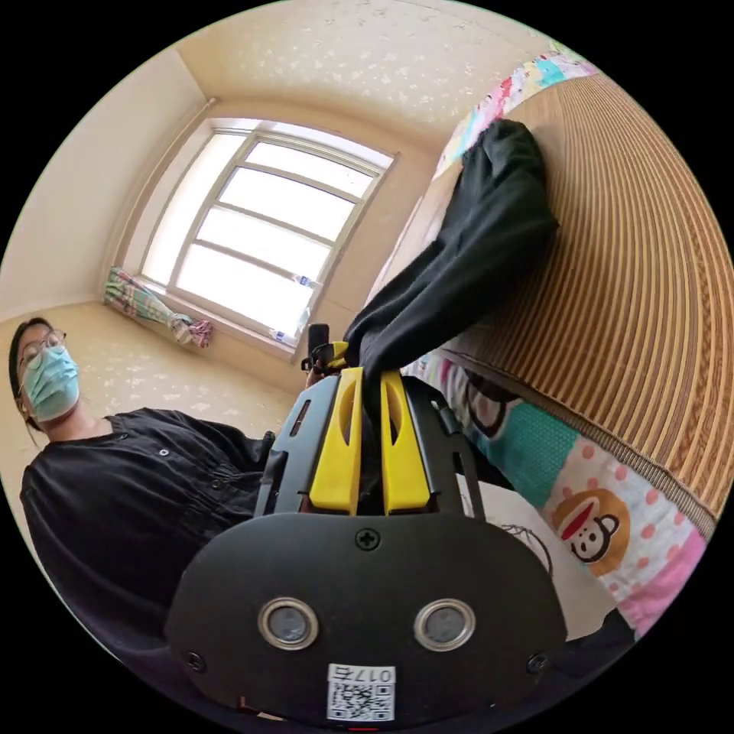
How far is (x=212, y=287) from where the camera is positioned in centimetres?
156.5

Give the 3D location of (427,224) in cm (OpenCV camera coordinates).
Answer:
(23.4, -58.0, 69.7)

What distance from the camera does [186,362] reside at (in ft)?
4.498

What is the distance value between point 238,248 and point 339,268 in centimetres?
97.2

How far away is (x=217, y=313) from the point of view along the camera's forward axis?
160.6 centimetres

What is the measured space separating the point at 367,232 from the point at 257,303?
1.084 m

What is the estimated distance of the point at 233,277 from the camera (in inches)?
61.94

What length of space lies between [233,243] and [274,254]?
1.403ft

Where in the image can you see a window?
(260, 238)

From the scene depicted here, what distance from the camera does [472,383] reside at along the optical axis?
0.236 meters

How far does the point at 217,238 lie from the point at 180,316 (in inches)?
31.02

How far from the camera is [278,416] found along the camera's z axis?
4.677 ft

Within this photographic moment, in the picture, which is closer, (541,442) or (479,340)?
(541,442)

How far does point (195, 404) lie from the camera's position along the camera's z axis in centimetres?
104.6

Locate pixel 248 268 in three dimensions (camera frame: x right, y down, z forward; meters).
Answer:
(-1.034, -0.916, 1.574)

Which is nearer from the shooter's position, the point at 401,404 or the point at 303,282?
the point at 401,404

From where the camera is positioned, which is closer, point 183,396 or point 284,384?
point 183,396

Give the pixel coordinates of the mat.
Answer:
(634, 290)

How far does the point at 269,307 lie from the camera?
1685mm
